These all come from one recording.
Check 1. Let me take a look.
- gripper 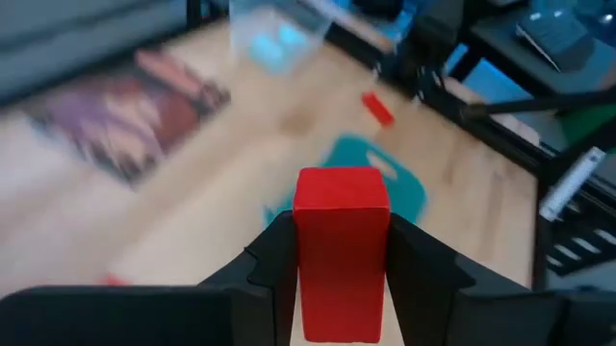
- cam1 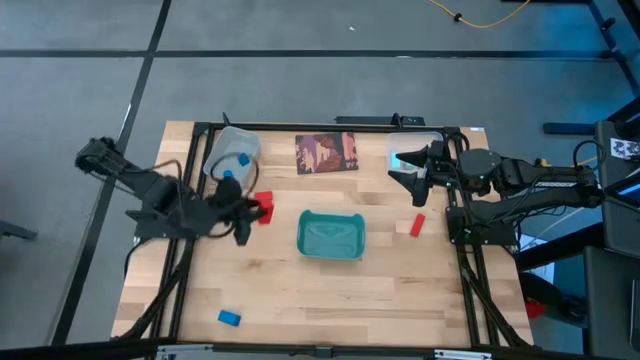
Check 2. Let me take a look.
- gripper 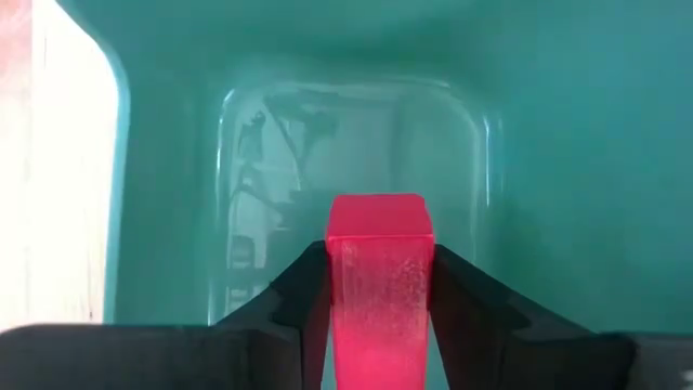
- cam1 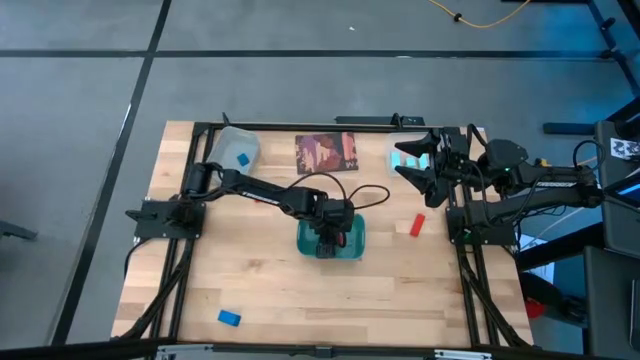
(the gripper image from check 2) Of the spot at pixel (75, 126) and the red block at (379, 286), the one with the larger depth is the spot at pixel (75, 126).
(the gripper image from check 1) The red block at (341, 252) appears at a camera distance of 97 millimeters.
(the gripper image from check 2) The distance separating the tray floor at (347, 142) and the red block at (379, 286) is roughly 74 millimeters.
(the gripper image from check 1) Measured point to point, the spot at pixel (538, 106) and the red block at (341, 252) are 651 millimeters apart.
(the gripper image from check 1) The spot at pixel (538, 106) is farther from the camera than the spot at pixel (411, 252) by 496 millimeters.
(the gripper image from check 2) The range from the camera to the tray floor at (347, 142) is 149 millimeters.
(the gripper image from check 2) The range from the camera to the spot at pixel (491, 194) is 153 millimeters.
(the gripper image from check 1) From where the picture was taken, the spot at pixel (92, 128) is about 410 millimeters away.
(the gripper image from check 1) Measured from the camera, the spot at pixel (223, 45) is 632 millimeters away.
